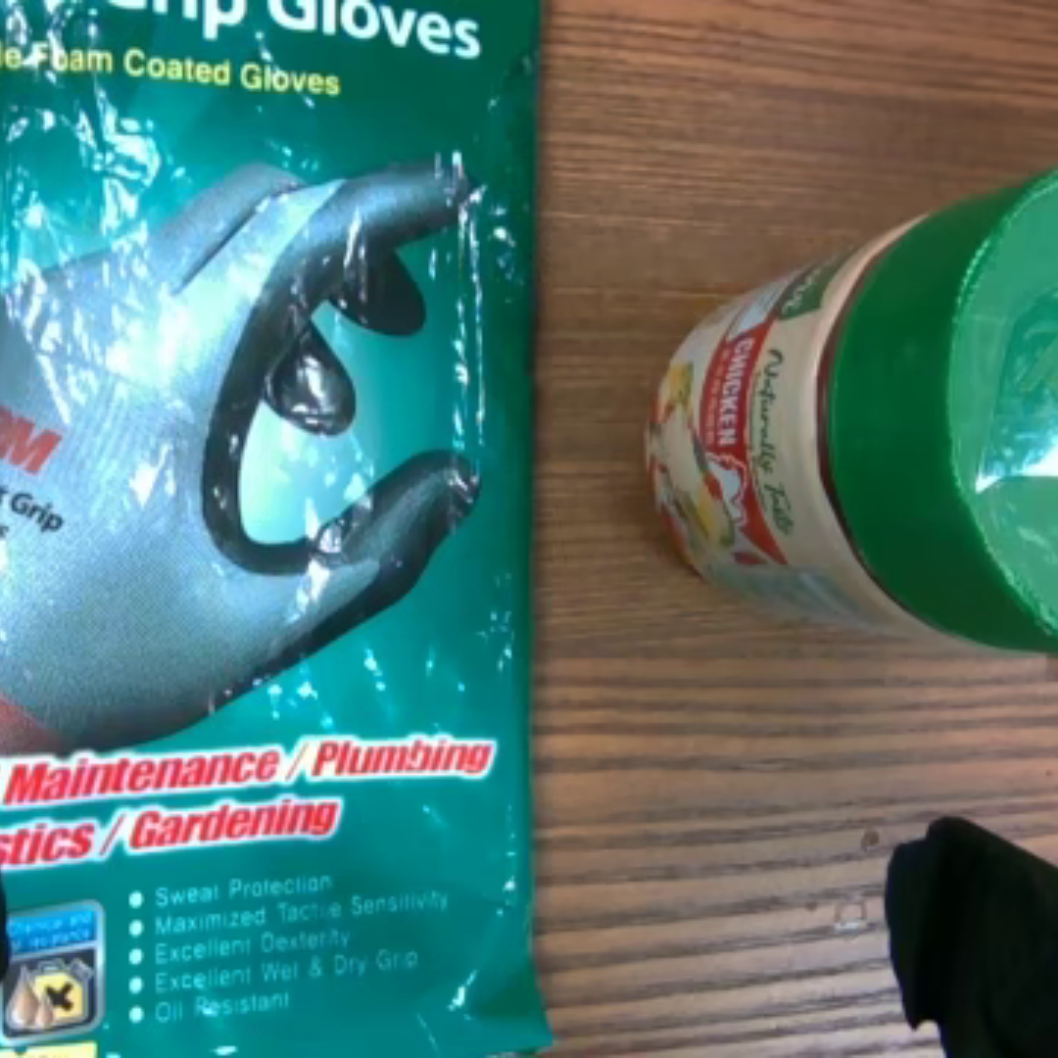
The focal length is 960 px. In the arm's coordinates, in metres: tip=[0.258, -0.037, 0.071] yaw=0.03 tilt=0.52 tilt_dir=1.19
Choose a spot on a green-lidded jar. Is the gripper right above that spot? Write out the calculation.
Green-lidded jar: pixel (1056, 371)
Spot straight below the gripper: (362, 732)
Error right in the picture ≈ 0.078 m
Error up in the picture ≈ 0.054 m
Picture right, in the arm's axes = (cos(yaw), sin(yaw)) = (cos(0.03), sin(0.03)) = (1.000, 0.030)
Picture up, in the arm's axes = (-sin(yaw), cos(yaw)) = (-0.030, 1.000)
Move = error right × picture right + error up × picture up = 0.078 × (1.000, 0.030) + 0.054 × (-0.030, 1.000) = (0.076, 0.056) m
New position = tip + move = (0.258, -0.037) + (0.076, 0.056) = (0.334, 0.019) m
Length of the move = √(0.076² + 0.056²) = 0.094 m
Lined up (within 0.02 m)? 0.094 ≥ 0.02, so no
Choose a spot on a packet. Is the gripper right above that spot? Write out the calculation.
Packet: pixel (127, 233)
Spot straight below the gripper: (362, 732)
Error right in the picture ≈ -0.040 m
Error up in the picture ≈ 0.082 m
Picture right, in the arm's axes = (cos(yaw), sin(yaw)) = (cos(0.03), sin(0.03)) = (1.000, 0.030)
Picture up, in the arm's axes = (-sin(yaw), cos(yaw)) = (-0.030, 1.000)
Move = error right × picture right + error up × picture up = -0.040 × (1.000, 0.030) + 0.082 × (-0.030, 1.000) = (-0.042, 0.081) m
New position = tip + move = (0.258, -0.037) + (-0.042, 0.081) = (0.216, 0.044) m
Length of the move = √((-0.042)² + 0.081²) = 0.091 m
Lined up (within 0.02 m)? 0.091 ≥ 0.02, so no
